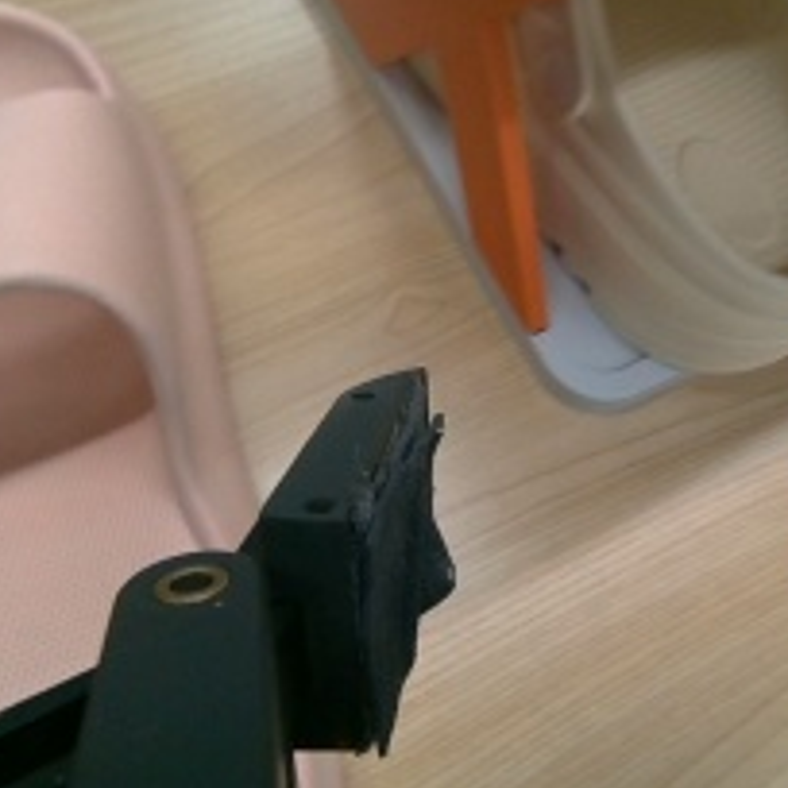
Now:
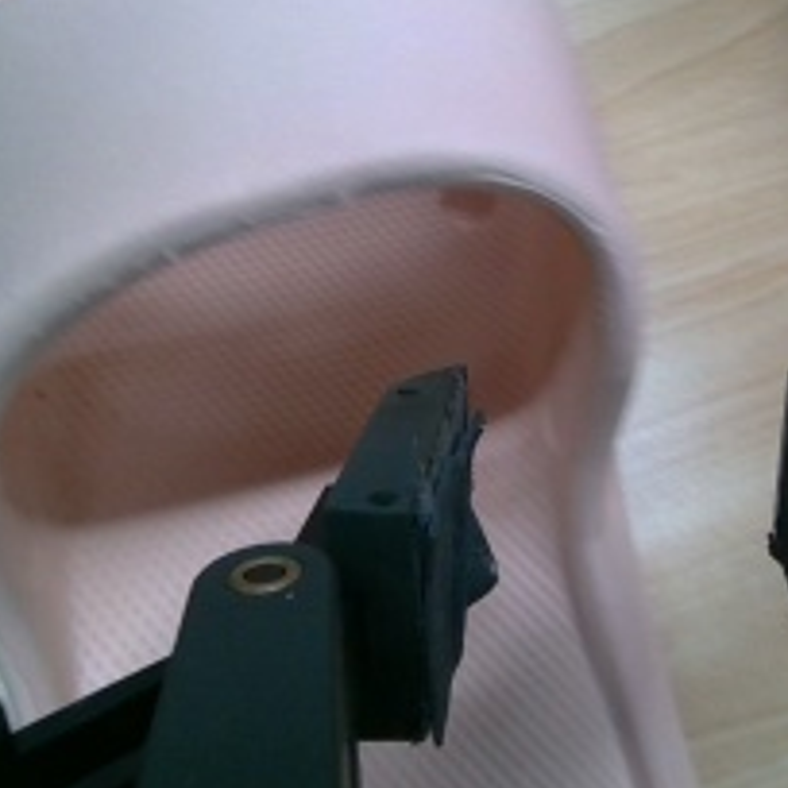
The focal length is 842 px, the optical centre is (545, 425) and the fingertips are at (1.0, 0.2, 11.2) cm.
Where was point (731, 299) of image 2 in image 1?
[327, 323]
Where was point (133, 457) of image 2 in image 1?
out of view
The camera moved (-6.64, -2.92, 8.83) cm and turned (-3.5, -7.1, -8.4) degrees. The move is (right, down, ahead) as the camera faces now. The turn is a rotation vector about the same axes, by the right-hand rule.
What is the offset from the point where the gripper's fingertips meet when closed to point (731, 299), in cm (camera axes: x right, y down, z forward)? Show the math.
Match in image 1: (327, 323)
Lens distortion: small
Corrected for the turn = (327, 323) rotated by (3.5, 7.1, 8.4) degrees = (454, 250)
Disparity in x = 454 - 731 = -277 px
Pixels from centre = 454 - 545 = -91 px
Depth = (focal length * move right - pixels from centre * move ahead) / disparity = (842 * (-6.64) - (-91) * 8.83) / (-277) = (-5590.88 - (-803.53)) / (-277) = -4787.35 / (-277) = 17.3 cm
Right of the camera = (x - centre x) * depth / focal length = (731 - 545) * 17.3 / 842 = 3.8 cm
Down from the camera = (y - centre y) * depth / focal length = (299 - 425) * 17.3 / 842 = -2.6 cm
From the fingertips = (right, down, depth) - fingertips = (3.8, -2.6, 17.3) - (1.0, 0.2, 11.2) = (2.8, -2.8, 6.1) cm
Between the fingers? no
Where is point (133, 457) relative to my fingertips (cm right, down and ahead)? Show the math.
Match in image 1: out of view, so can't triangulate
Estimated depth: about 14.7 cm
Right of the camera = (x - centre x) * depth / focal length = (133 - 545) * 14.7 / 842 = -7.2 cm
Down from the camera = (y - centre y) * depth / focal length = (457 - 425) * 14.7 / 842 = 0.6 cm
From the fingertips = (right, down, depth) - fingertips = (-7.2, 0.6, 14.7) - (1.0, 0.2, 11.2) = (-8.2, 0.4, 3.5) cm
Between the fingers? no
